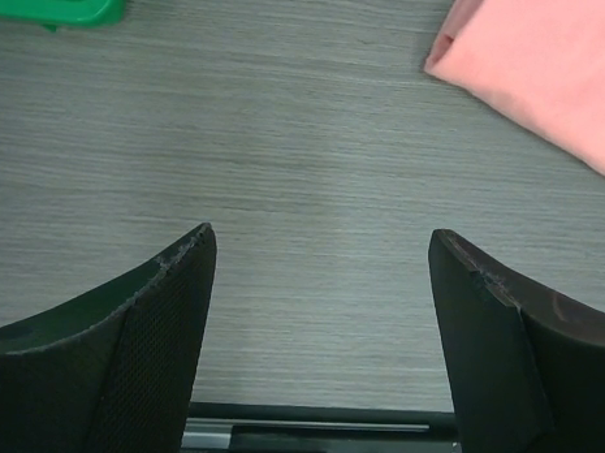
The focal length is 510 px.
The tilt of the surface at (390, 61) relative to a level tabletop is 0 deg.
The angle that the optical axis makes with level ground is 83 deg.
